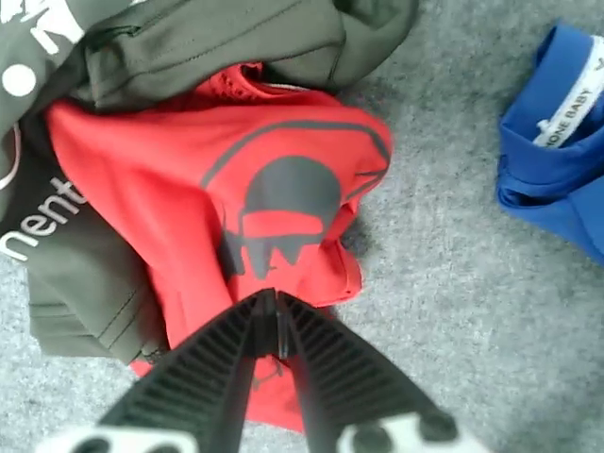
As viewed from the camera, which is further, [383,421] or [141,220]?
[141,220]

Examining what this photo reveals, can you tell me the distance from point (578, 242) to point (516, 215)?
0.03m

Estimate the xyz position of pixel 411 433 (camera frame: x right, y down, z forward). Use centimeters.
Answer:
(1.9, 3.6, 7.4)

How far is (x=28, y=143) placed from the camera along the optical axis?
7.16 inches

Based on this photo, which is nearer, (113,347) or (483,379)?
(113,347)

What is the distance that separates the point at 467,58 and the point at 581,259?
0.385 ft

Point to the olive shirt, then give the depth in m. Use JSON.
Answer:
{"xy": [208, 47], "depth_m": 0.171}

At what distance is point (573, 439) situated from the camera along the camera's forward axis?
9.59 inches

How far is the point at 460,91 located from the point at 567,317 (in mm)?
133

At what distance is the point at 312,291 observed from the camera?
0.606 ft

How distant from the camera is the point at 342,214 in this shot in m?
0.20

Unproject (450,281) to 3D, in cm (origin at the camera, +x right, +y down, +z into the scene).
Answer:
(8.0, 2.9, 22.8)

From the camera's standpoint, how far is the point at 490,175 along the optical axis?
0.697ft

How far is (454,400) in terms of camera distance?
243 mm

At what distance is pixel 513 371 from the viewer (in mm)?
237

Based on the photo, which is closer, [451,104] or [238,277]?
[238,277]

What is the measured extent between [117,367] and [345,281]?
0.531 feet

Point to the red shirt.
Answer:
(190,189)

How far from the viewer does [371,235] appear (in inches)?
8.85
